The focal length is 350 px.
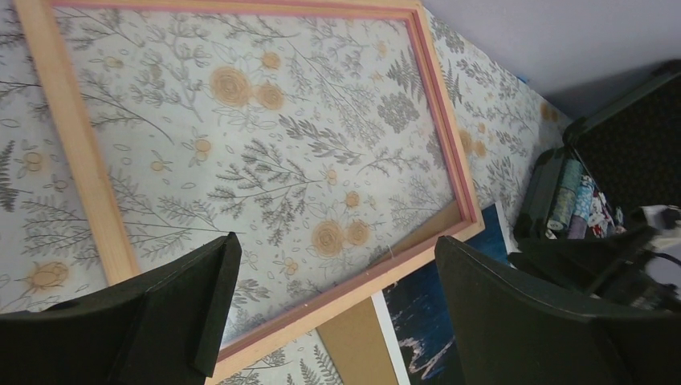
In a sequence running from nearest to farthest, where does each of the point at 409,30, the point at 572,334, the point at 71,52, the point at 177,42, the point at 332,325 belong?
the point at 572,334 < the point at 71,52 < the point at 177,42 < the point at 332,325 < the point at 409,30

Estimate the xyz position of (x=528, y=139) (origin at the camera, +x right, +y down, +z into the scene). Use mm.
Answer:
(352, -106, 647)

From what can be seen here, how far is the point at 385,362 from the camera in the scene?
0.394m

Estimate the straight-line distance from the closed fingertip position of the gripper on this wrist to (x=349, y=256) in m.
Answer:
0.243

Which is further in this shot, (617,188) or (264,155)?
(617,188)

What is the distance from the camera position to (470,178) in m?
0.504

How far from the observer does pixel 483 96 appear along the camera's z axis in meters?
0.576

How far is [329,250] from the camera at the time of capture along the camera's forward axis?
0.372 meters

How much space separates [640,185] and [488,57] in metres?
0.402

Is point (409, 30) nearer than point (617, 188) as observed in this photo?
Yes

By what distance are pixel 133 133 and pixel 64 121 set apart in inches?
1.76

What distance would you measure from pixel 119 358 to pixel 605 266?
1.407 feet

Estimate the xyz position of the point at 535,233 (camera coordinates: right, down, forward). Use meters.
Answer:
(0.307, 0.060, 0.546)

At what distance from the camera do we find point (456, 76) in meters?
0.539

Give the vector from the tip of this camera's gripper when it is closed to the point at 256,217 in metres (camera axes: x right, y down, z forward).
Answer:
(-0.080, 0.002, 0.181)

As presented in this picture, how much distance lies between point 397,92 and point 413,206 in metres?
0.153

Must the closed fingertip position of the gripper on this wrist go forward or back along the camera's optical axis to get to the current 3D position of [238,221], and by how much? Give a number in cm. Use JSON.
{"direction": "forward", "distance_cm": 17.1}

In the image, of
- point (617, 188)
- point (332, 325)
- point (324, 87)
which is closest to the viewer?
point (332, 325)

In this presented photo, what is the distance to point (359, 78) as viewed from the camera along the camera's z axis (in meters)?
0.423

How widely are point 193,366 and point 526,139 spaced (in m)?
0.684

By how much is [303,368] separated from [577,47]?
2.091 ft

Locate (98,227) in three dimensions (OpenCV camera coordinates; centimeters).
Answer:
(-18.1, 2.3, 25.4)

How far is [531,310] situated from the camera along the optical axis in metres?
0.074

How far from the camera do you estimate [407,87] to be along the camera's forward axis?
472 mm

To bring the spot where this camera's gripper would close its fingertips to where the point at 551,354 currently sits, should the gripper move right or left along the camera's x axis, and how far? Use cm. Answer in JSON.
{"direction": "right", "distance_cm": 4.4}

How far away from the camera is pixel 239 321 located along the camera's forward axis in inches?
12.24

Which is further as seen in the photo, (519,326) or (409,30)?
(409,30)
